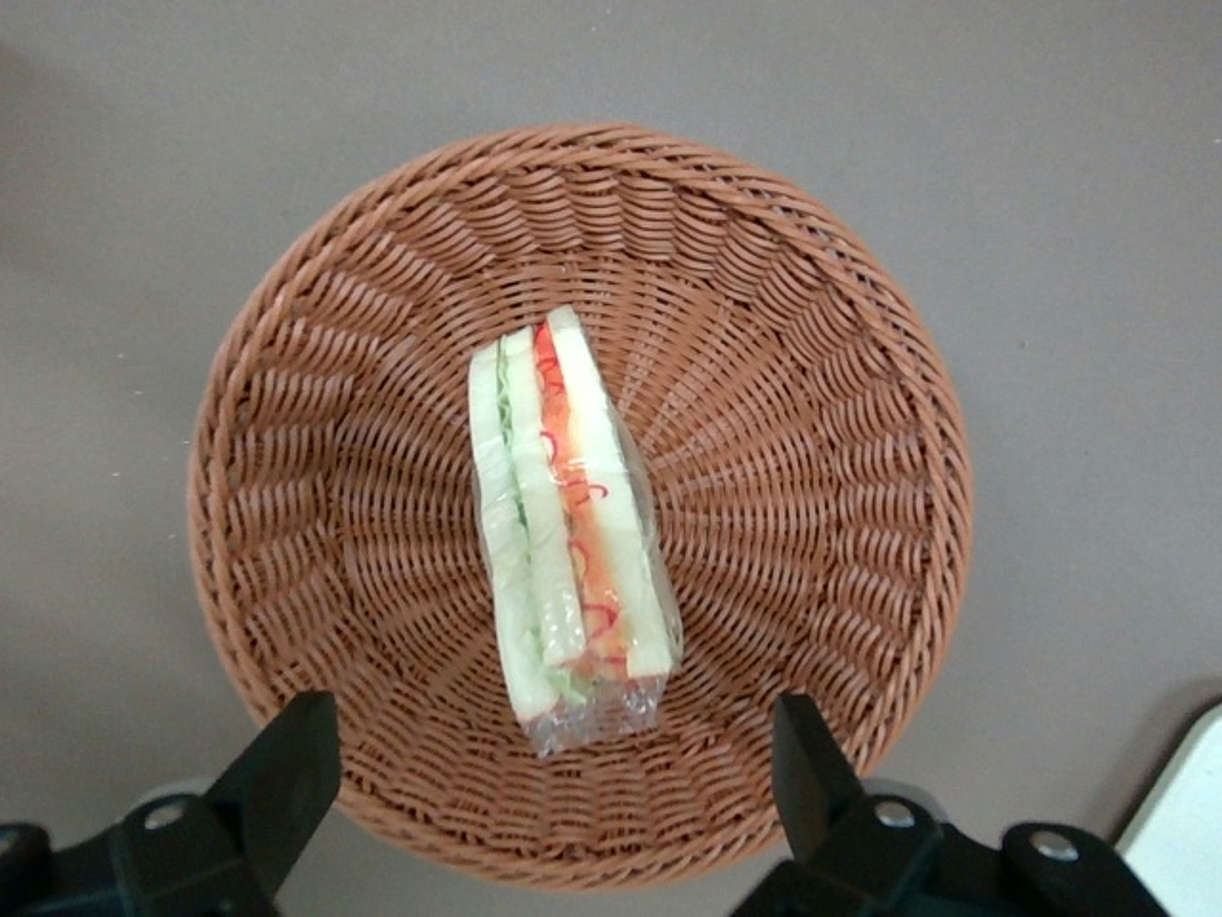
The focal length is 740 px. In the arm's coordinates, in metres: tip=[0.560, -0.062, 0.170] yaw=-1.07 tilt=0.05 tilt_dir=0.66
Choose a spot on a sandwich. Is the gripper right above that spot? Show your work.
Sandwich: at (569, 526)
Where the gripper would land: (572, 642)
Error right in the picture ≈ -0.001 m
Error up in the picture ≈ 0.027 m
Picture right, in the arm's axes = (cos(yaw), sin(yaw)) = (cos(-1.07), sin(-1.07)) = (0.480, -0.877)
Picture up, in the arm's axes = (-sin(yaw), cos(yaw)) = (0.877, 0.480)
Move = error right × picture right + error up × picture up = -0.001 × (0.480, -0.877) + 0.027 × (0.877, 0.480) = (0.023, 0.014) m
New position = tip + move = (0.560, -0.062) + (0.023, 0.014) = (0.583, -0.048) m
Distance to move = √(0.023² + 0.014²) = 0.027 m
Lined up (within 0.02 m)? 0.027 ≥ 0.02, so no
